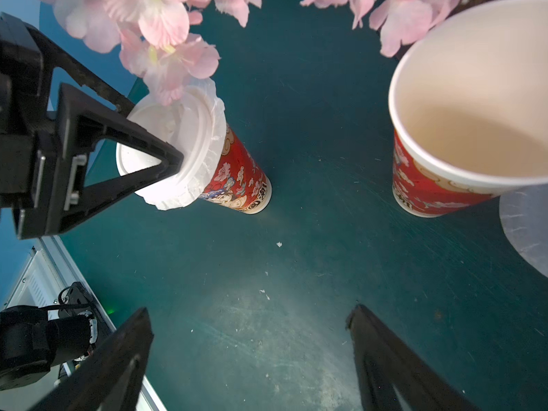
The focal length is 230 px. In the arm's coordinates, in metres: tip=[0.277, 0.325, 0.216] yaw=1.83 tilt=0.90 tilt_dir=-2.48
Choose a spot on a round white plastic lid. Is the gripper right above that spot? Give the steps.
Round white plastic lid: pixel (195, 132)
Where the gripper would land: (323, 301)
Gap right in the picture ≈ -0.048 m
Gap up in the picture ≈ 0.112 m
Picture right, in the arm's axes = (cos(yaw), sin(yaw)) = (cos(1.83), sin(1.83)) = (-0.256, 0.967)
Picture up, in the arm's axes = (-sin(yaw), cos(yaw)) = (-0.967, -0.256)
Move = gap right × picture right + gap up × picture up = -0.048 × (-0.256, 0.967) + 0.112 × (-0.967, -0.256) = (-0.096, -0.075) m
New position = tip + move = (0.277, 0.325) + (-0.096, -0.075) = (0.181, 0.250) m
Length of the move = √((-0.096)² + (-0.075)²) = 0.122 m
Lined up (within 0.02 m)? 0.122 ≥ 0.02, so no
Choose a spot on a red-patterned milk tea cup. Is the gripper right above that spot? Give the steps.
Red-patterned milk tea cup: pixel (237, 172)
Where the gripper would land: (323, 301)
Gap right in the picture ≈ -0.051 m
Gap up in the picture ≈ 0.114 m
Picture right, in the arm's axes = (cos(yaw), sin(yaw)) = (cos(1.83), sin(1.83)) = (-0.256, 0.967)
Picture up, in the arm's axes = (-sin(yaw), cos(yaw)) = (-0.967, -0.256)
Move = gap right × picture right + gap up × picture up = -0.051 × (-0.256, 0.967) + 0.114 × (-0.967, -0.256) = (-0.097, -0.079) m
New position = tip + move = (0.277, 0.325) + (-0.097, -0.079) = (0.180, 0.246) m
Length of the move = √((-0.097)² + (-0.079)²) = 0.125 m
Lined up (within 0.02 m)? 0.125 ≥ 0.02, so no
